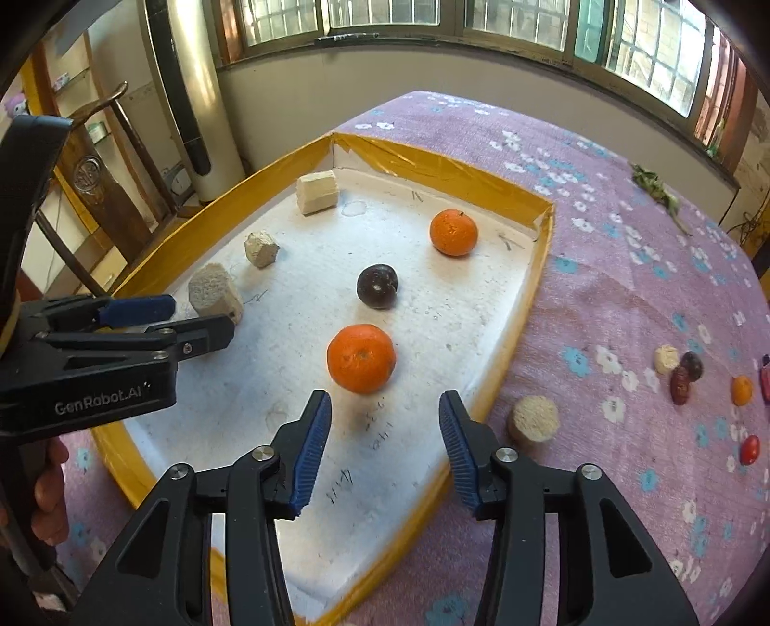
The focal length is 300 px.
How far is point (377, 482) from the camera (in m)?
0.133
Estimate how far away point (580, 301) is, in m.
0.188
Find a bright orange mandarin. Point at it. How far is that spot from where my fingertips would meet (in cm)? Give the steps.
Where the fingertips would meet: at (384, 403), depth ≈ 12.9 cm
Bright orange mandarin: at (362, 355), depth ≈ 14.1 cm
Forward = object depth - fingertip depth = 14.1 - 12.9 = 1.2 cm
Right of the fingertips ≈ -1.1 cm
Down from the fingertips ≈ -2.0 cm
Distance = √(forward² + right² + down²) = √(1.2² + (-1.1)² + (-2.0)²) = 2.6 cm
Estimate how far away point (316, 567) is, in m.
0.107
